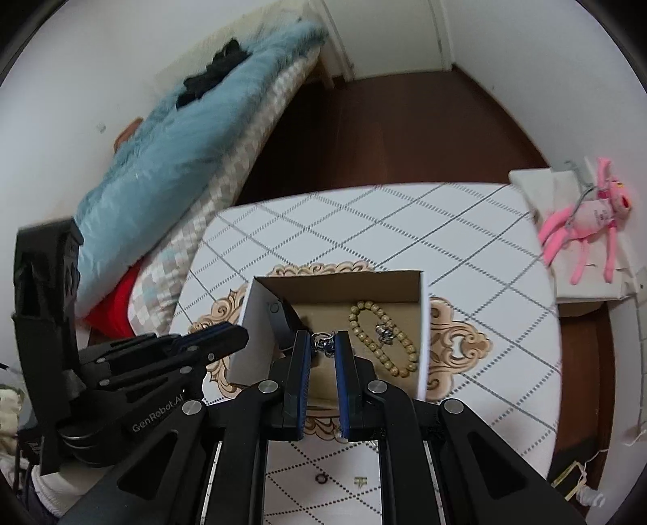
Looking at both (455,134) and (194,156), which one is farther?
(455,134)

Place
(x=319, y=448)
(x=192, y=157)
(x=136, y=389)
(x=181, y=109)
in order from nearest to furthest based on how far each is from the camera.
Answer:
(x=136, y=389), (x=319, y=448), (x=192, y=157), (x=181, y=109)

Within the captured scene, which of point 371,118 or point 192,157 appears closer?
point 192,157

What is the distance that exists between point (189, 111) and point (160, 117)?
120.2 centimetres

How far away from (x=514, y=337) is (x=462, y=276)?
0.306ft

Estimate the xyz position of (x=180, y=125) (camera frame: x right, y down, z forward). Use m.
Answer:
(-0.356, -0.376, 0.473)

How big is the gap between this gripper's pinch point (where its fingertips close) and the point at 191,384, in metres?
0.073

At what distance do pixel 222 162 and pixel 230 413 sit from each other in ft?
2.098

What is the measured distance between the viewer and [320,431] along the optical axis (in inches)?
8.99

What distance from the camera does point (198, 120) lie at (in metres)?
0.485

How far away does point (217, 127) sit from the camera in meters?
0.498

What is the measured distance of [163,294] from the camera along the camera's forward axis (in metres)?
0.416

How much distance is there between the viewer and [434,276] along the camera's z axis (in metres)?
0.266

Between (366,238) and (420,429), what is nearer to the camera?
(420,429)

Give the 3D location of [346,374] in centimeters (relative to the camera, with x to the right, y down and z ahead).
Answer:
(0.9, 3.5, 8.2)

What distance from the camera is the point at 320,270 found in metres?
0.321

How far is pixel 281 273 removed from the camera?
34.1cm

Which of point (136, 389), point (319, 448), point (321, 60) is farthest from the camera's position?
point (321, 60)

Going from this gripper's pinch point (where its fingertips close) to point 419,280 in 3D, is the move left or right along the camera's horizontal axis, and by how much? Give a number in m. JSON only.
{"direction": "right", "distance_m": 0.087}

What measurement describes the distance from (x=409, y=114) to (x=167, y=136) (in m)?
1.254

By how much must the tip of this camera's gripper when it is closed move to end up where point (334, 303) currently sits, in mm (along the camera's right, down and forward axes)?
(14, -3, 162)

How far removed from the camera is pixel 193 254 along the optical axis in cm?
47.0

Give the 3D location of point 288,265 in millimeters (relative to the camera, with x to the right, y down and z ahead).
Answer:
(-46, -12, 343)

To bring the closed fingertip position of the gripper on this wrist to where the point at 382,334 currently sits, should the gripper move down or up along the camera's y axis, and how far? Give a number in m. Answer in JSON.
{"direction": "down", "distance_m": 0.027}

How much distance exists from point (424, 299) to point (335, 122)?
1.459 meters

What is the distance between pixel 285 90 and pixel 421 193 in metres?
0.888

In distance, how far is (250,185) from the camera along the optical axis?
125.6cm
